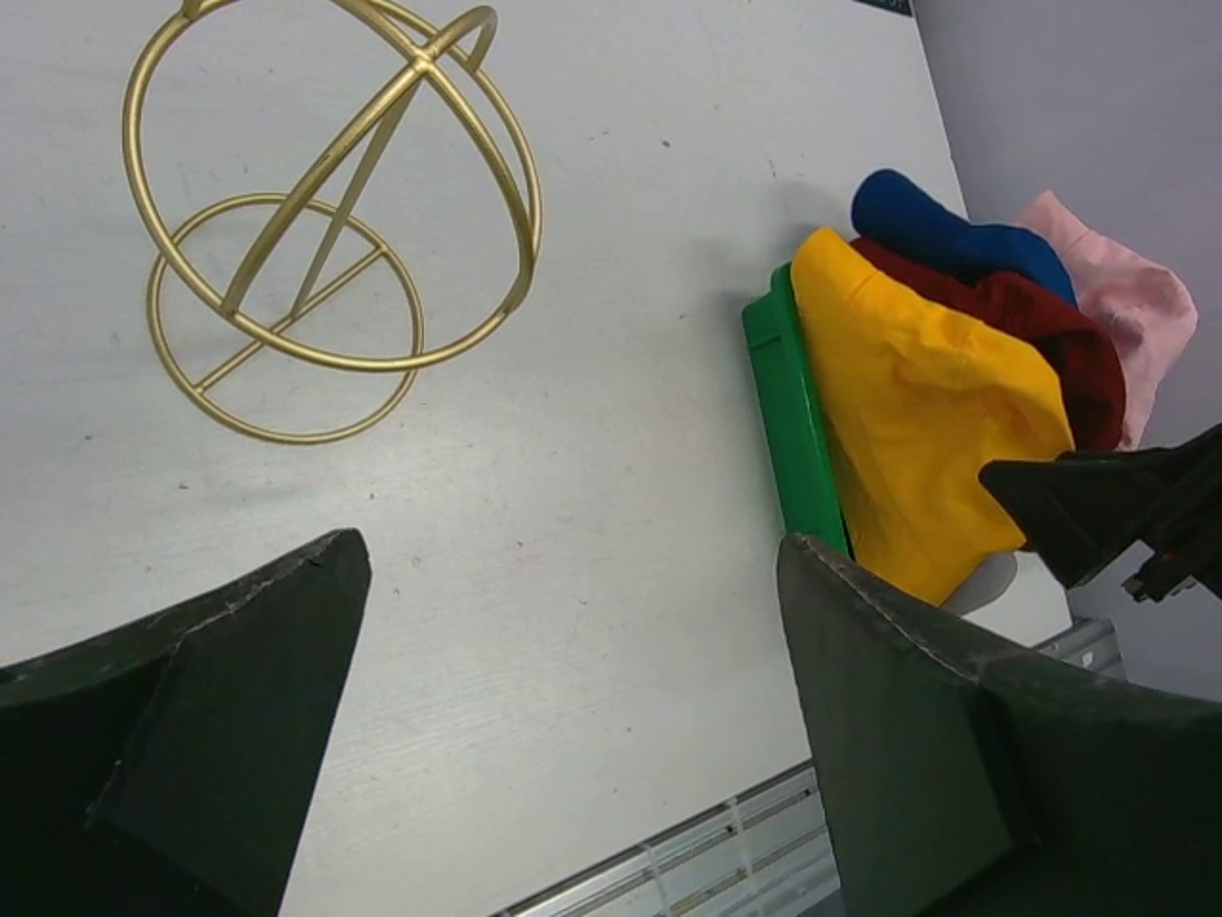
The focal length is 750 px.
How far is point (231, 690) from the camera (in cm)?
9.7
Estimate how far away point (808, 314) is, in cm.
51.6
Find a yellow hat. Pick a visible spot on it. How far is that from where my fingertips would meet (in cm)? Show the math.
Where the fingertips would meet: pixel (569, 550), depth ~ 14.9 cm
Yellow hat: pixel (930, 396), depth ~ 47.3 cm
Ahead = object depth - fingertip depth = 47.3 - 14.9 = 32.4 cm
Right of the fingertips ~ 21.7 cm
Down from the fingertips ~ -6.1 cm
Total distance = sqrt(ahead**2 + right**2 + down**2) = sqrt(32.4**2 + 21.7**2 + (-6.1)**2) = 39.5 cm
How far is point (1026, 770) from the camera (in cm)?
6.2
